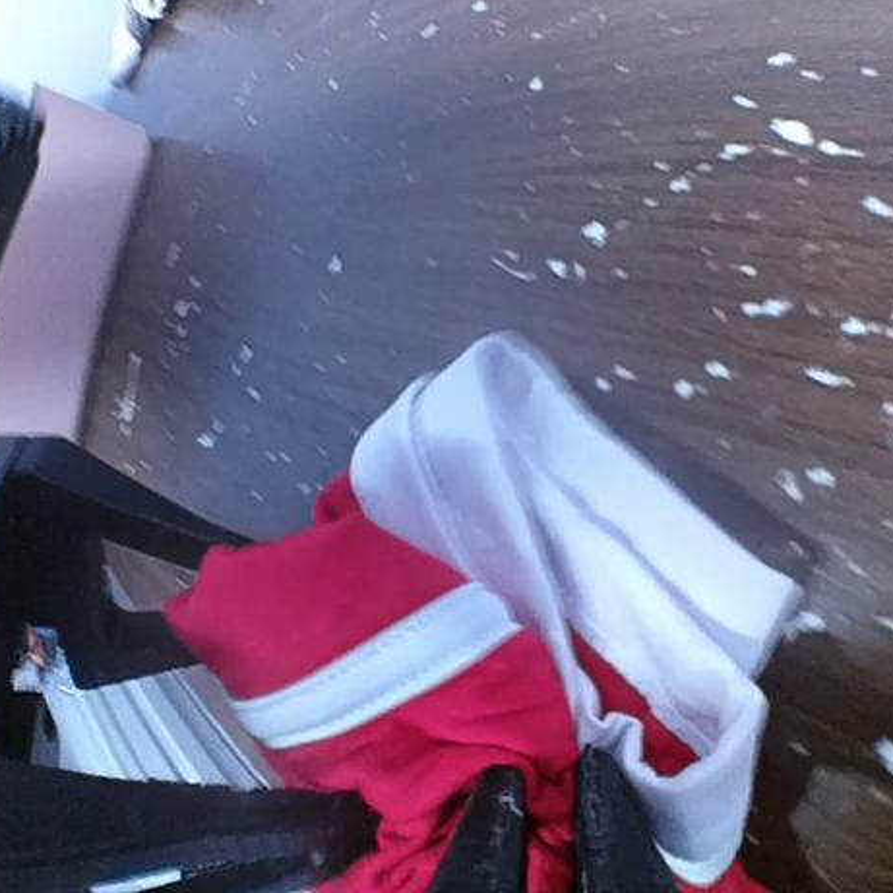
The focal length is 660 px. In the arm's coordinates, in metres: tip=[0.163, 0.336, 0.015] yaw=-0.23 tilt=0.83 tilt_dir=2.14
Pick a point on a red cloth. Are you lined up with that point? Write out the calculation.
Red cloth: at (281, 611)
Spot straight below the gripper: (603, 750)
Gap right in the image ≈ -0.037 m
Gap up in the image ≈ 0.025 m
Image right, in the arm's axes = (cos(yaw), sin(yaw)) = (cos(-0.23), sin(-0.23)) = (0.974, -0.228)
Image up, in the arm's axes = (-sin(yaw), cos(yaw)) = (0.228, 0.974)
Move = gap right × image right + gap up × image up = -0.037 × (0.974, -0.228) + 0.025 × (0.228, 0.974) = (-0.030, 0.033) m
New position = tip + move = (0.163, 0.336) + (-0.030, 0.033) = (0.133, 0.369) m
Distance to move = √((-0.030)² + 0.033²) = 0.045 m
Lined up (within 0.02 m)? 0.045 ≥ 0.02, so no
